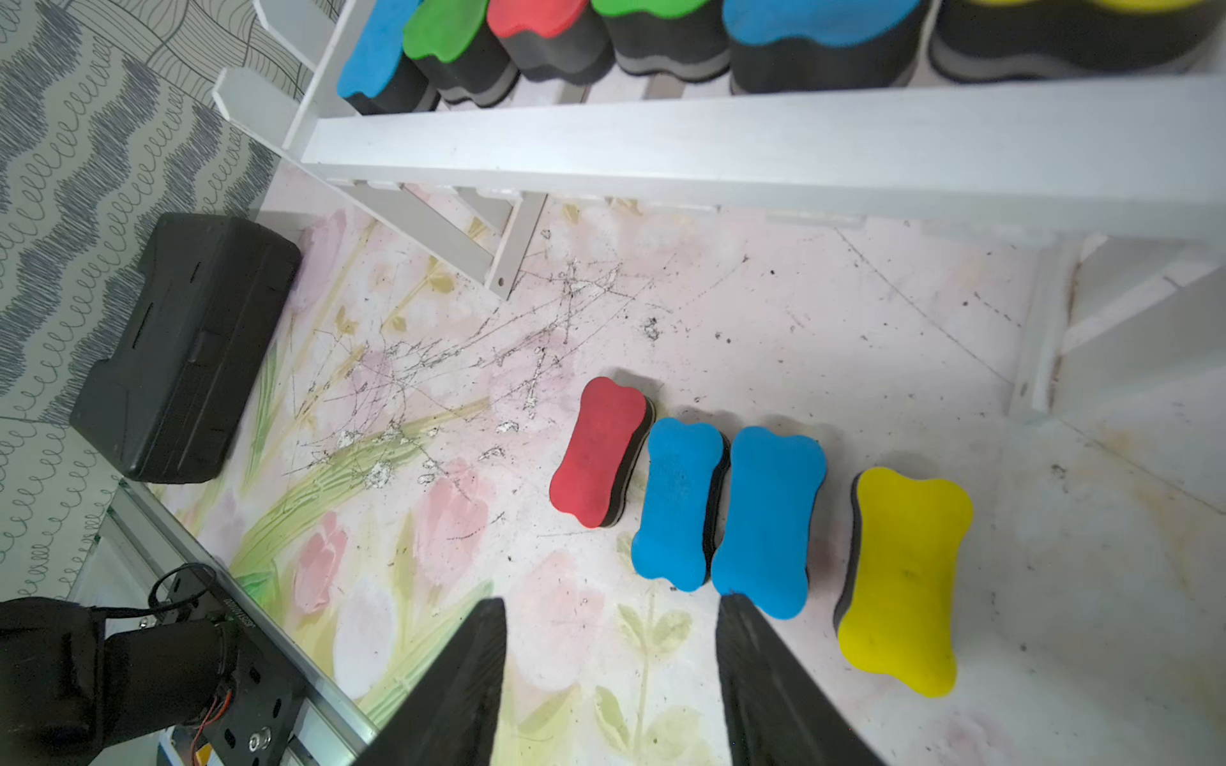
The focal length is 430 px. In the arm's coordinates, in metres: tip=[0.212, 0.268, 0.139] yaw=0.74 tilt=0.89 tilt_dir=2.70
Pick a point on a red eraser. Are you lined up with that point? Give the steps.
Red eraser: pixel (599, 455)
Where the gripper would land if lowered straight down: (711, 580)
Error right in the image ≈ -0.054 m
Error up in the image ≈ 0.055 m
Image right, in the arm's axes = (cos(yaw), sin(yaw)) = (cos(0.74), sin(0.74)) = (0.738, 0.674)
Image up, in the arm's axes = (-sin(yaw), cos(yaw)) = (-0.674, 0.738)
Move = error right · image right + error up · image up = -0.054 · (0.738, 0.674) + 0.055 · (-0.674, 0.738) = (-0.077, 0.004) m
New position = tip + move = (0.212, 0.268) + (-0.077, 0.004) = (0.135, 0.272) m
Length of the move = √((-0.077)² + 0.004²) = 0.077 m
Lined up (within 0.02 m)? 0.077 ≥ 0.02, so no
